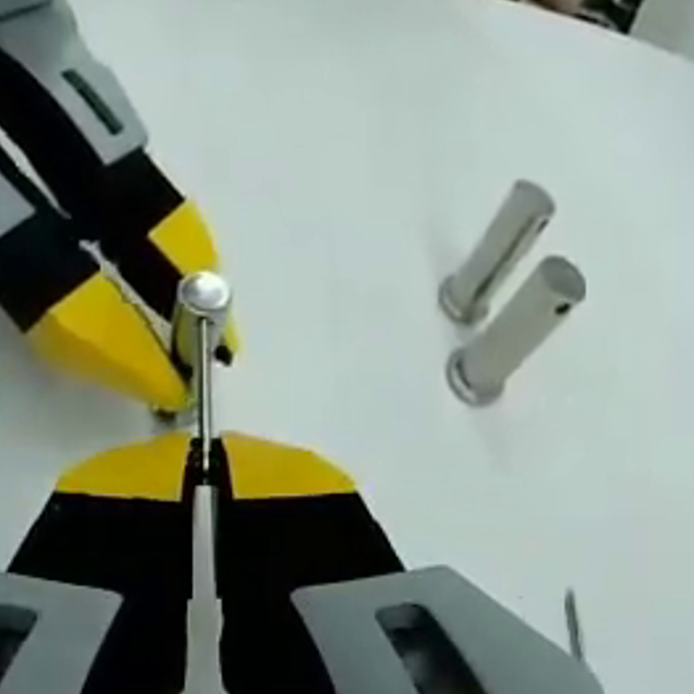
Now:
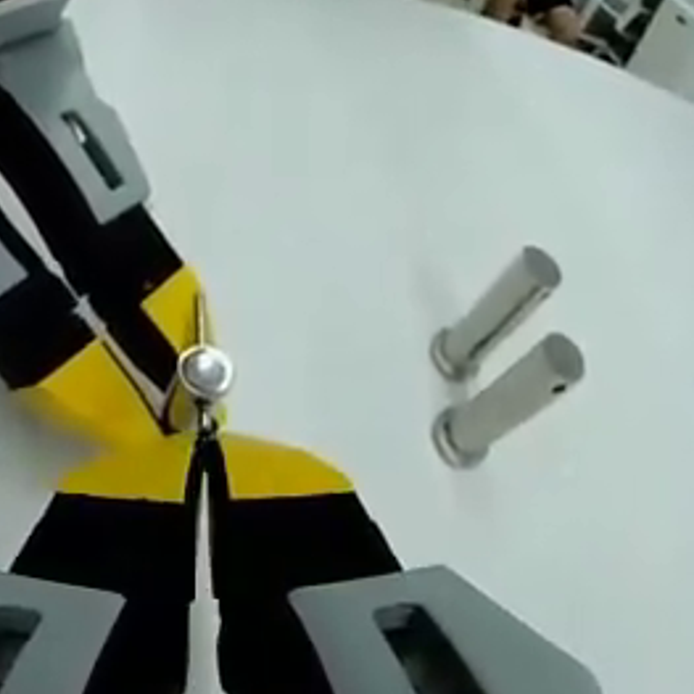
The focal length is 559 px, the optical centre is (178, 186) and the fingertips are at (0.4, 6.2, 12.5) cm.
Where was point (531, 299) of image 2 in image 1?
[529, 230]
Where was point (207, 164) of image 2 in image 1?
[209, 147]
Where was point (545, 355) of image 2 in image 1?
[545, 277]
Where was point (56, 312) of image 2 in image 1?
[64, 245]
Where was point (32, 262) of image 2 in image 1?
[40, 201]
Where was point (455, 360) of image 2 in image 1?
[462, 303]
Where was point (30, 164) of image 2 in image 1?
[35, 117]
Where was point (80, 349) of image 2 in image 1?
[87, 279]
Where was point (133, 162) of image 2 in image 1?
[131, 113]
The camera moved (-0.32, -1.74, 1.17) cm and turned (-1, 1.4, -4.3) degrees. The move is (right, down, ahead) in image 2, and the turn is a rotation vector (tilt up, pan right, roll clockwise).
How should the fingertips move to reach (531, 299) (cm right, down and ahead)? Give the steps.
In image 1: (529, 230)
Lens distortion: too large to triangulate
Estimated depth ≈ 16.8 cm
Right of the camera ≈ 12.6 cm
Down from the camera ≈ 4.0 cm
From the fingertips = (right, down, depth) − fingertips = (12.6, 4.0, 16.8) − (0.4, 6.2, 12.5) = (12.2, -2.2, 4.3) cm
If I closed now, would that point be between the fingertips? no
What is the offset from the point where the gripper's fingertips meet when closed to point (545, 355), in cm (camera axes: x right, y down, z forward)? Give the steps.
In image 1: (545, 277)
Lens distortion: too large to triangulate
Estimated depth ≈ 14.2 cm
Right of the camera ≈ 11.5 cm
Down from the camera ≈ 5.3 cm
From the fingertips = (right, down, depth) − fingertips = (11.5, 5.3, 14.2) − (0.4, 6.2, 12.5) = (11.1, -0.9, 1.7) cm
If I closed now, would that point be between the fingertips? no
